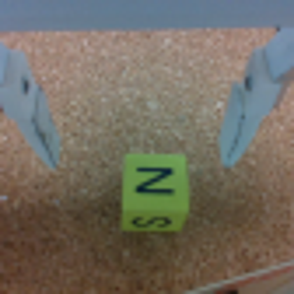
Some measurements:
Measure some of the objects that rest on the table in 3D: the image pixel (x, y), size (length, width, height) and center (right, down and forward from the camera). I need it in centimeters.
- yellow-green letter cube: [155, 194]; [3.4, 3.4, 3.5]; [0.3, 2.8, 20.9] cm

